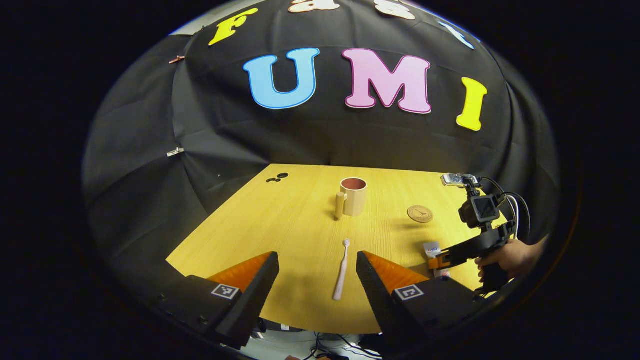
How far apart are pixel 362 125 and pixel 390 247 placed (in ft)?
1.65

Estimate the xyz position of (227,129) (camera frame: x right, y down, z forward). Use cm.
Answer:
(-44.2, -31.5, 66.3)

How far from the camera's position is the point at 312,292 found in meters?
0.24

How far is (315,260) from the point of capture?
0.31 meters

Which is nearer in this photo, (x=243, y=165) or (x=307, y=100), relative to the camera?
(x=307, y=100)

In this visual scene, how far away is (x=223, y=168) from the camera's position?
0.74 meters

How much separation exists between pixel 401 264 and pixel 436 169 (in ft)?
2.00

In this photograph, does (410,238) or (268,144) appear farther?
(268,144)

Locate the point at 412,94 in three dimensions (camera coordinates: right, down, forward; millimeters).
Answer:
(349, -394, 448)

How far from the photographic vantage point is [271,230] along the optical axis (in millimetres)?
397

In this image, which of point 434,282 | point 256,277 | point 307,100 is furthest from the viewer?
point 307,100

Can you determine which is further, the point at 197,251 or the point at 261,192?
the point at 261,192

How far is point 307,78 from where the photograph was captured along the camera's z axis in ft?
1.59

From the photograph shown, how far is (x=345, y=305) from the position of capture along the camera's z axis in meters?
0.21

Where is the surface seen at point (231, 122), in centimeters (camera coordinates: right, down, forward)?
(-40.8, -34.3, 64.0)

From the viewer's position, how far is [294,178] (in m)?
0.68

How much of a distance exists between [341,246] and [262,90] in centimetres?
67.7

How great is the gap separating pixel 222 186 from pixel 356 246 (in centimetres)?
74.0

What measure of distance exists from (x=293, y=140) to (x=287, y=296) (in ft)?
2.15

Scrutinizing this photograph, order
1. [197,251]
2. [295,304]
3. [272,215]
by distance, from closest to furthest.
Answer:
1. [295,304]
2. [197,251]
3. [272,215]

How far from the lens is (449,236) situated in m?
0.33

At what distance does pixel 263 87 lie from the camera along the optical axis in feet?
1.71

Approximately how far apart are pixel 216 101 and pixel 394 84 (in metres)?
0.76
